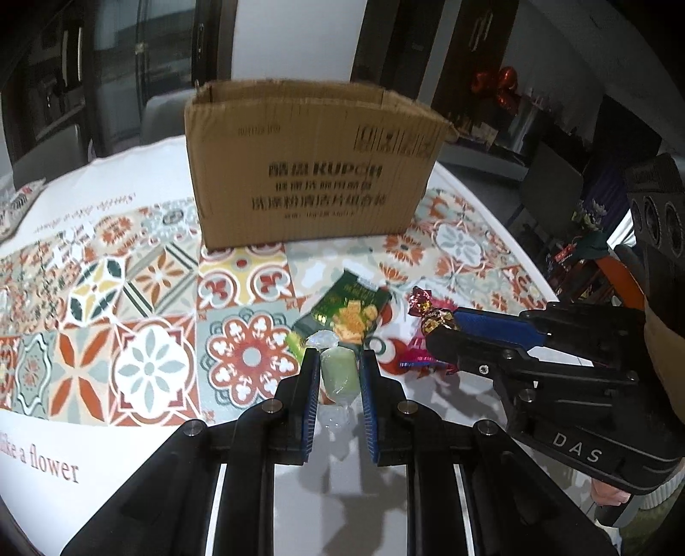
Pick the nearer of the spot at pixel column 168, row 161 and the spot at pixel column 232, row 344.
The spot at pixel column 232, row 344.
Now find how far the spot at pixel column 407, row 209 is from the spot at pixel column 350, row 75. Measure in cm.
124.7 cm.
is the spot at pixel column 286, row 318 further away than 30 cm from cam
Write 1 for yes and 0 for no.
0
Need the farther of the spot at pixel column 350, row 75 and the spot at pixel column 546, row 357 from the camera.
The spot at pixel column 350, row 75.
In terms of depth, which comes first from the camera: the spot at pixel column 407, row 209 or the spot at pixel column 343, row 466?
The spot at pixel column 343, row 466.
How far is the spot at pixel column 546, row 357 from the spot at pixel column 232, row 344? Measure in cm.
33.9 cm.
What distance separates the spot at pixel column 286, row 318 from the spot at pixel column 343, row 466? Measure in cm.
12.9 cm.
